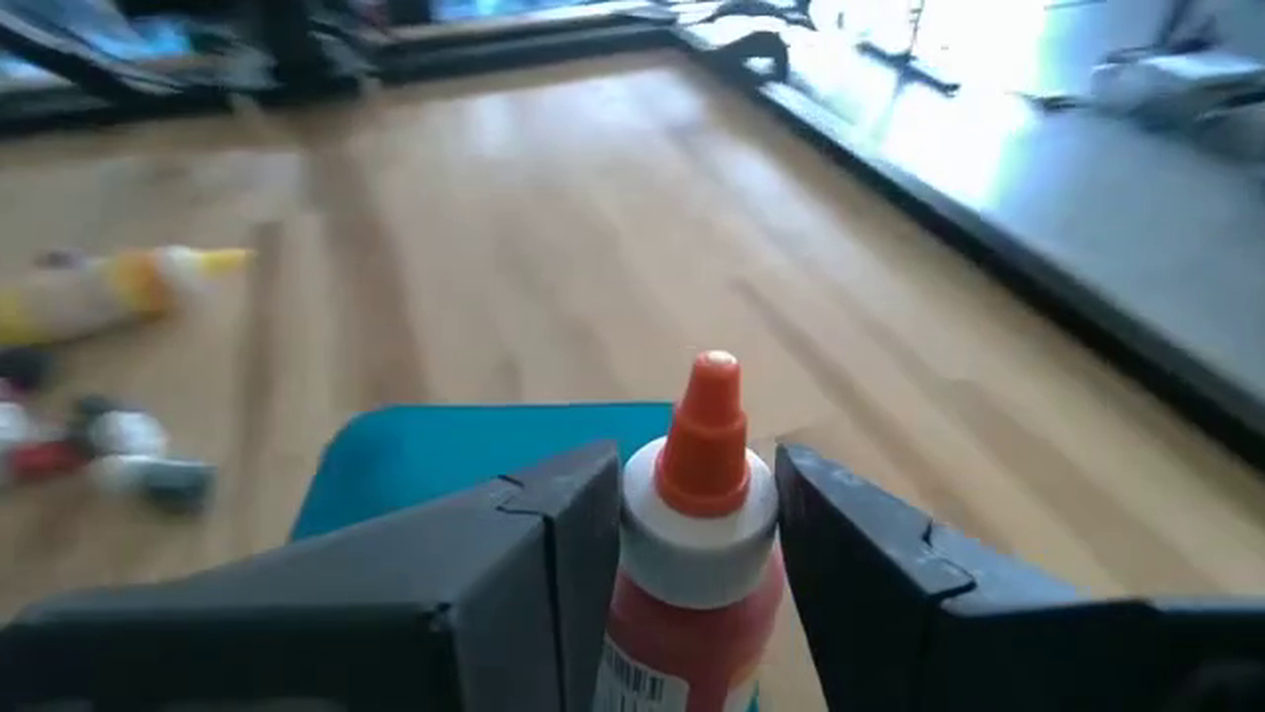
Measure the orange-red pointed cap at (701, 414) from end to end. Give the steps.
Real size ≈ 2.5 cm
Opposite edges: (701, 355), (701, 515)
Apparent size = 515 - 355 = 160 px
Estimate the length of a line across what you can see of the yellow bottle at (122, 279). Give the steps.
Real size ≈ 3.6 cm
Opposite edges: (117, 253), (131, 321)
Apparent size = √((131 - 117)² + (321 - 253)²) = 69 px
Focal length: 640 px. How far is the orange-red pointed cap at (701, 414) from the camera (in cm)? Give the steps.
Depth = focal length · real size / apparent size = 640 · 2.5 / 160 = 10.0 cm
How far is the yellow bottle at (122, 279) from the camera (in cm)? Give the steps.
Depth = focal length · real size / apparent size = 640 · 3.6 / 69 = 33.4 cm
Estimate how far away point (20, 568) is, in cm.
24.8
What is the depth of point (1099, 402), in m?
0.314
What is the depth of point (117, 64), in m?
0.541
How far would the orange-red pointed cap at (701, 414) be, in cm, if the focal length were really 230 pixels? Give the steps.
Depth = focal length · real size / apparent size = 230 · 2.5 / 160 = 3.6 cm
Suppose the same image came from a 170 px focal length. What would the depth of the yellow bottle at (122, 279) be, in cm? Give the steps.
Depth = focal length · real size / apparent size = 170 · 3.6 / 69 = 8.9 cm
